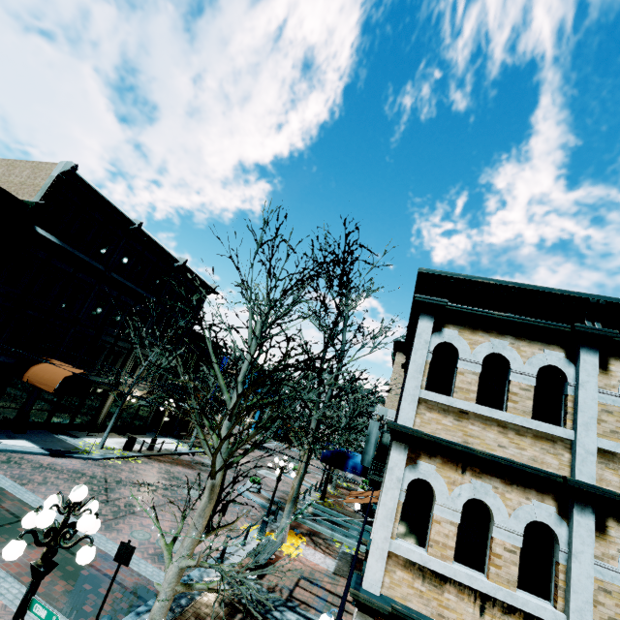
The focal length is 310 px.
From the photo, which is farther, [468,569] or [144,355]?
[144,355]

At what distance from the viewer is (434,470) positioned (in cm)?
596

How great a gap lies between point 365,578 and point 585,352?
588 centimetres

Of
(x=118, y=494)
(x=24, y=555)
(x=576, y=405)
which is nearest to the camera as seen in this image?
(x=576, y=405)

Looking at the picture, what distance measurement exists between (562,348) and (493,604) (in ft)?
15.5

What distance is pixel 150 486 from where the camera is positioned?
16.3 m

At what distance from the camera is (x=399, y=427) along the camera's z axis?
19.9ft

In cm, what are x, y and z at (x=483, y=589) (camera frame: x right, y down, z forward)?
(287, 462, 512)

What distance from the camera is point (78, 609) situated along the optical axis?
7551 mm

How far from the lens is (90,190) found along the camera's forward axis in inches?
722

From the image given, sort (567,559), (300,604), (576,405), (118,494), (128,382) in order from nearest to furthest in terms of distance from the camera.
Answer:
(567,559), (576,405), (300,604), (118,494), (128,382)

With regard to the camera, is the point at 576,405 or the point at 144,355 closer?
the point at 576,405

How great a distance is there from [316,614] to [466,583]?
305 inches

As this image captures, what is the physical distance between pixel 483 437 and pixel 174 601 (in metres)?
9.50

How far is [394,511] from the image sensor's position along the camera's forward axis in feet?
18.8

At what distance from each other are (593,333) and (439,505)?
4.40 m

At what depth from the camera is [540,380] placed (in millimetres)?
6281

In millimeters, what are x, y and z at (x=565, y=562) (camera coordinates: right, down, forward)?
(4178, 4131, 5074)

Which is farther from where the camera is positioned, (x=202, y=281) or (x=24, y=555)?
(x=202, y=281)

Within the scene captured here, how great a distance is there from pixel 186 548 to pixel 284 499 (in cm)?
1820

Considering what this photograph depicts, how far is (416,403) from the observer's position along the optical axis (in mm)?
6332

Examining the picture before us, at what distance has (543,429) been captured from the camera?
5.75 m

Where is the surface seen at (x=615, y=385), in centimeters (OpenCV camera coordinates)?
(575, 141, 583)
